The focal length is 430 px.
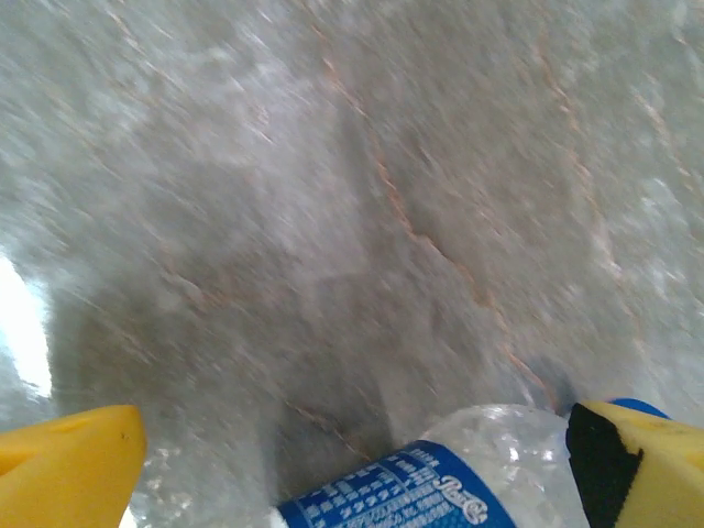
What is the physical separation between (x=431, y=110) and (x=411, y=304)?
0.178 feet

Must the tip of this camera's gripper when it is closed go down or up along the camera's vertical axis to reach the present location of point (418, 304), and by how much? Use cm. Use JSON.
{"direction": "up", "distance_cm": 2.3}

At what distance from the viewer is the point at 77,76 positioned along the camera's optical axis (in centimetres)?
9.5

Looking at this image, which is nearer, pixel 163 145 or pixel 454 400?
pixel 163 145

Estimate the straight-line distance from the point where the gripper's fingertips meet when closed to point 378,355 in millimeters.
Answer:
33

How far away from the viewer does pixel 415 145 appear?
119mm

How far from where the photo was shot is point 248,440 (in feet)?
0.381

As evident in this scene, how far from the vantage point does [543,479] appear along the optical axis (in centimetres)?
14.1

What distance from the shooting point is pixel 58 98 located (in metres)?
0.094

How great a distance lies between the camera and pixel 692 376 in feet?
0.532

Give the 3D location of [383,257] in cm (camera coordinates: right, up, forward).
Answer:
(1.0, 0.2, 12.0)

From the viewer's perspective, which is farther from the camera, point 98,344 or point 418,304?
point 418,304

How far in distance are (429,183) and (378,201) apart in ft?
0.052

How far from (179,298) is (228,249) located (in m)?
0.017

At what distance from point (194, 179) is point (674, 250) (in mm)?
161

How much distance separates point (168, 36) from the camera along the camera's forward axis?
0.099 m

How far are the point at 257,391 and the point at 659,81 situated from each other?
0.521ft

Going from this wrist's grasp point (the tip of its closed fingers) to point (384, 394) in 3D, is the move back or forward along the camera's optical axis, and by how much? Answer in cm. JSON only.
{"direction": "forward", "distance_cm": 3.2}

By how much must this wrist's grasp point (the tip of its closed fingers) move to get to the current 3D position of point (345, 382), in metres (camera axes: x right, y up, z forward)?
(-0.001, 0.002, 0.029)

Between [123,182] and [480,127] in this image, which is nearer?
[123,182]

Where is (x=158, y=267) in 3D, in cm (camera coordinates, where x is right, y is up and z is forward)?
(-4.5, -0.1, 10.4)

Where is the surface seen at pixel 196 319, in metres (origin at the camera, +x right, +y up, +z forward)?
(-0.038, -0.014, 0.108)

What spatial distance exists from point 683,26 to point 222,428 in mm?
188

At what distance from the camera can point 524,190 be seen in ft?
0.429

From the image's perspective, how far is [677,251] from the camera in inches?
5.97
